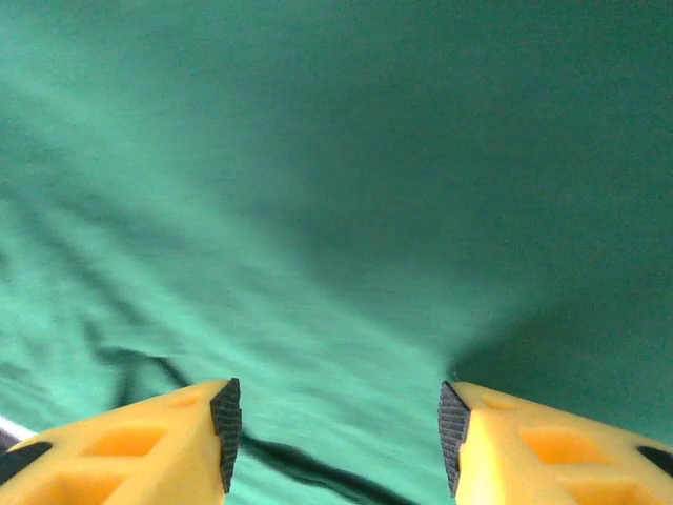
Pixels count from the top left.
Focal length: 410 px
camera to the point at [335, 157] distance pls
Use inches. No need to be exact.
3 inches
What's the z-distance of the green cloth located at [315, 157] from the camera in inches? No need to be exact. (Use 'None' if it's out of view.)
4 inches
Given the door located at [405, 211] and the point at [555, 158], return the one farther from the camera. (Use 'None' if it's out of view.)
None
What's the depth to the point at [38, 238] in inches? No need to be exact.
6 inches
